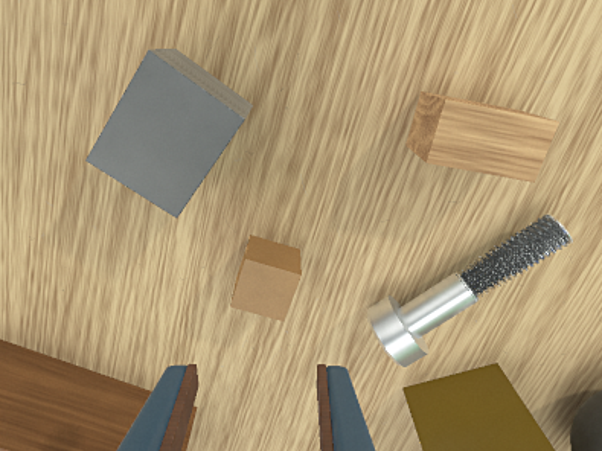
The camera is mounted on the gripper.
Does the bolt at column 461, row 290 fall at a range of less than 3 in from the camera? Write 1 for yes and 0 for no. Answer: 0
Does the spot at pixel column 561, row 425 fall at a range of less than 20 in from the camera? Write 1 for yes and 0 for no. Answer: 1
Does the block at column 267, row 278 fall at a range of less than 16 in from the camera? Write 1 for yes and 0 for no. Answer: 1
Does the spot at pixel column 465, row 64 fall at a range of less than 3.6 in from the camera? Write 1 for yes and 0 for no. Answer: 0
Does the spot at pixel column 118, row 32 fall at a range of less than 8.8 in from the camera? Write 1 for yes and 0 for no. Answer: 1
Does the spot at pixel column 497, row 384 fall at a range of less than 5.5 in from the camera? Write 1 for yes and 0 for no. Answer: 0
